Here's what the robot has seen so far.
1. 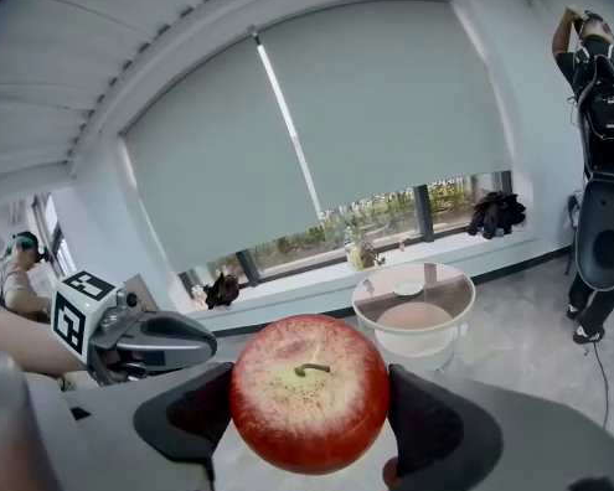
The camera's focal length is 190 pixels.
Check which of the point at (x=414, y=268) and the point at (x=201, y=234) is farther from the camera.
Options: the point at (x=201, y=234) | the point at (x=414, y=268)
the point at (x=201, y=234)
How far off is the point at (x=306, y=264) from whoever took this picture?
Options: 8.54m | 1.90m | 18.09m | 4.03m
1.90m
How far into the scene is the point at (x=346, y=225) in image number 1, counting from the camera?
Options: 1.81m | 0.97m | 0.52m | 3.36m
1.81m
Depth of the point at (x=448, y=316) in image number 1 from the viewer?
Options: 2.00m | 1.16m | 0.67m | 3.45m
0.67m
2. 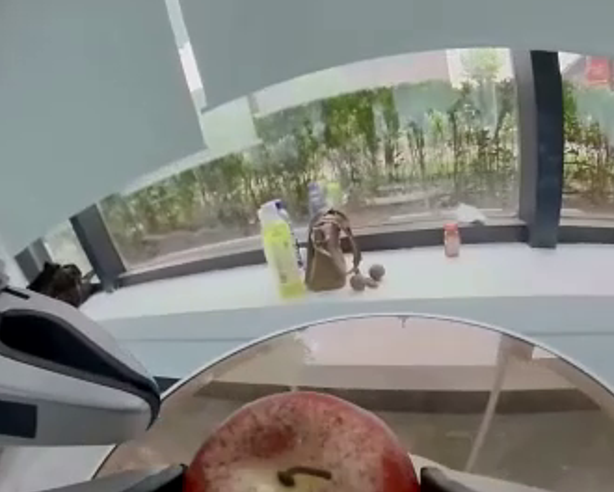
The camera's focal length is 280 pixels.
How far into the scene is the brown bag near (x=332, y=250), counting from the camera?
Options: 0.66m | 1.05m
0.66m
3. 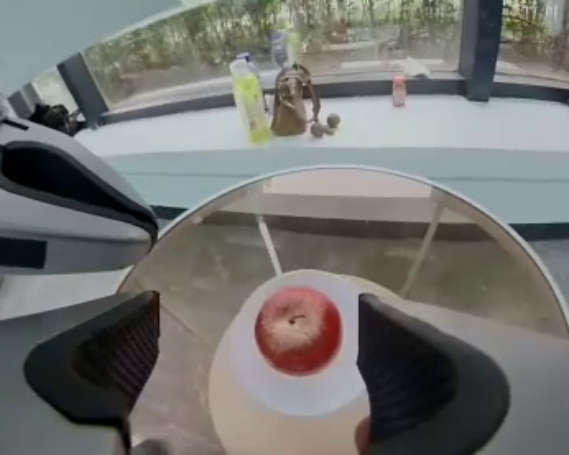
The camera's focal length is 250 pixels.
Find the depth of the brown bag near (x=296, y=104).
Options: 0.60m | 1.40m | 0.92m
0.60m
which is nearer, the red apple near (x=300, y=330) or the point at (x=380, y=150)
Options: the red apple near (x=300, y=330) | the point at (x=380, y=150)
the red apple near (x=300, y=330)
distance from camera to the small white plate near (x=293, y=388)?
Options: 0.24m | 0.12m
0.24m
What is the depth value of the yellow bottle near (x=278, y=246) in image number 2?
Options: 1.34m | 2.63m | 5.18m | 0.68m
0.68m
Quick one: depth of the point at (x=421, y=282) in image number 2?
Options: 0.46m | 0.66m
0.66m
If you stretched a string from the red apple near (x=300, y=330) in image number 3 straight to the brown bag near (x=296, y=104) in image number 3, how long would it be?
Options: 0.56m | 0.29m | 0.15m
0.56m
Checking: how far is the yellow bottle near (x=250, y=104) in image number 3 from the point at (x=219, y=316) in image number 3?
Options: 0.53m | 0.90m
0.53m
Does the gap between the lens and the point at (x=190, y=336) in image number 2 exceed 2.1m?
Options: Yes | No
No
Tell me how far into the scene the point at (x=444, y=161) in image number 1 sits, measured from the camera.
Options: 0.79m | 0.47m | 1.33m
1.33m
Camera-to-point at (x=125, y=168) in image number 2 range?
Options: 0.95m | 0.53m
0.95m
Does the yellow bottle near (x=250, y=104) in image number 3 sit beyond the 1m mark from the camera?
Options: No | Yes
No
